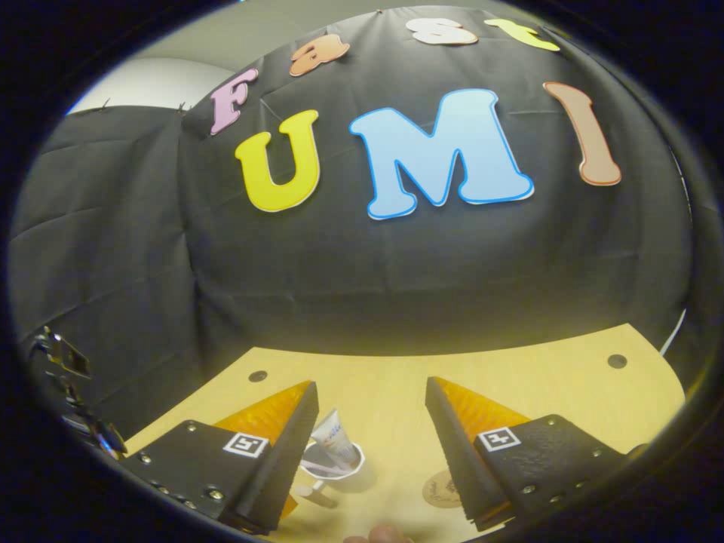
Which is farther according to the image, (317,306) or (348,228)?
(317,306)

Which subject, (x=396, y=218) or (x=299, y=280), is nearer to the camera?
(x=396, y=218)

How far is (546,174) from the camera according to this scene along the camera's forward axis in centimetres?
34.1

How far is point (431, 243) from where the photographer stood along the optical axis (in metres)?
0.506

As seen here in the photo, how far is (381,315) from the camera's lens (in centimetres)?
60.2

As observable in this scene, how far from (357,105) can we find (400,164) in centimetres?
23.5

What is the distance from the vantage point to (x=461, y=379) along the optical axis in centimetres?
41.0

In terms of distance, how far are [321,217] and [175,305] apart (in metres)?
0.773

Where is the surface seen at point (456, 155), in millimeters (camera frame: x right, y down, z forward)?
(191, -271, 420)

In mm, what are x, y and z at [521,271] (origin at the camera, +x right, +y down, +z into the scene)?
(332, -3, 430)

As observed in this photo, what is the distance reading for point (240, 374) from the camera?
0.550 metres

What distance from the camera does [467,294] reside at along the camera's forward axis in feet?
1.629

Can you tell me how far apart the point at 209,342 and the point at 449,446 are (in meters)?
1.172

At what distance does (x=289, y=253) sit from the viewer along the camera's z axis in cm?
66.8

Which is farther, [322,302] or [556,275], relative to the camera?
[322,302]

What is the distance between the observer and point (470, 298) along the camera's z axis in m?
0.496

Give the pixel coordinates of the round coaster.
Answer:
(440, 489)

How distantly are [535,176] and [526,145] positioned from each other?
0.252 feet
